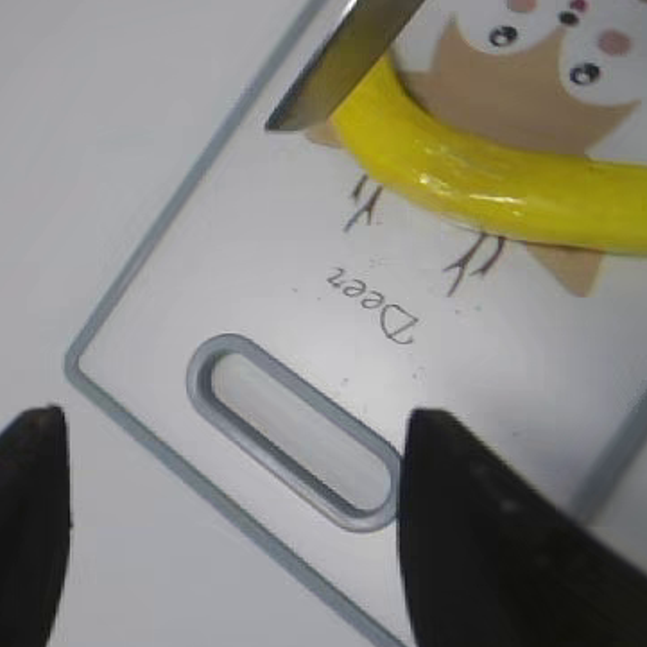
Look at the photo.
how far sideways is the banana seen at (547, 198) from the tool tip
12.2 cm to the right or so.
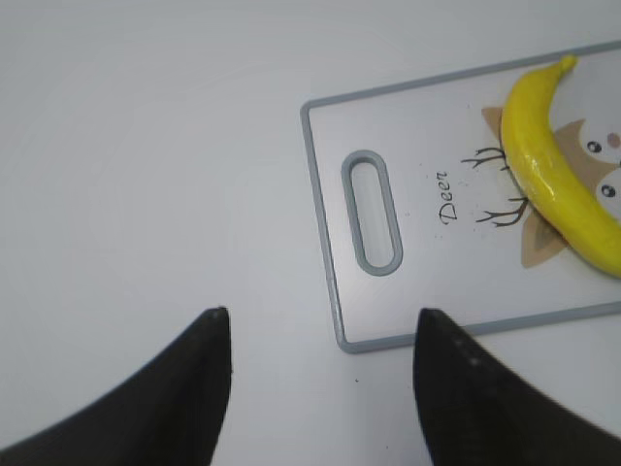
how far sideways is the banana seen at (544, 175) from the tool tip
17.7 cm to the right or so.
